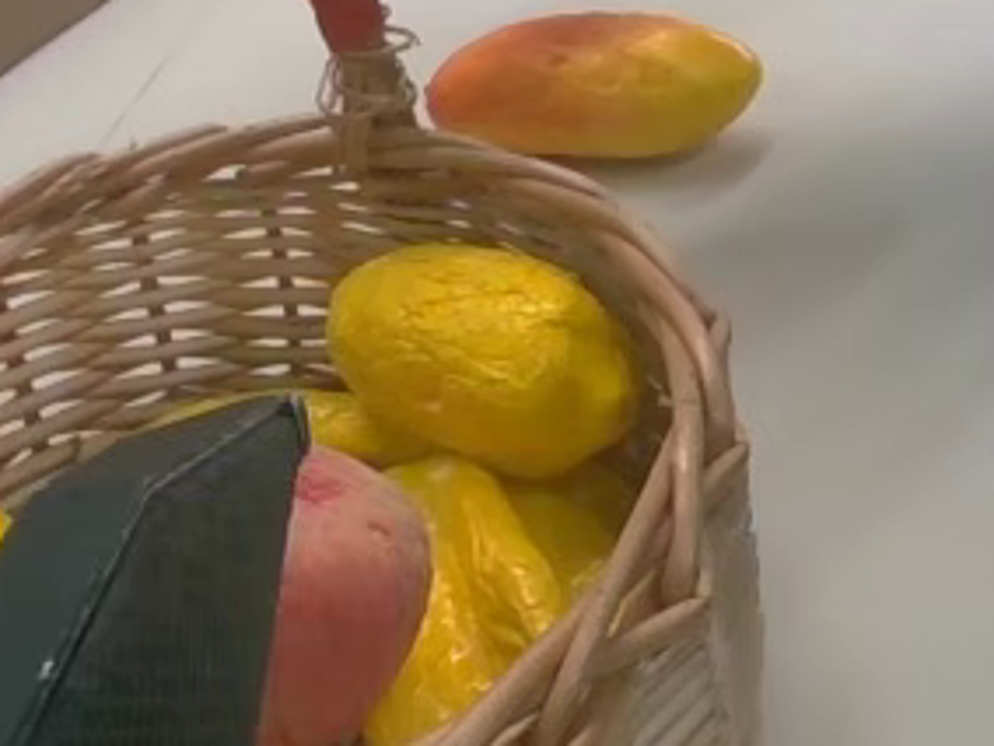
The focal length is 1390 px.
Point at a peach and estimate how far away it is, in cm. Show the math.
Pixel: (575, 85)
Opposite edges: (595, 12), (595, 155)
Size in pixels = 155 - 12 = 143 px
Actual size ≈ 4.9 cm
Depth = focal length × actual size / size in pixels = 1390 × 4.9 / 143 = 47.6 cm
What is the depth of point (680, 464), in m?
0.207
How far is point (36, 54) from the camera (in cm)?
65.1
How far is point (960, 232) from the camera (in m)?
0.427
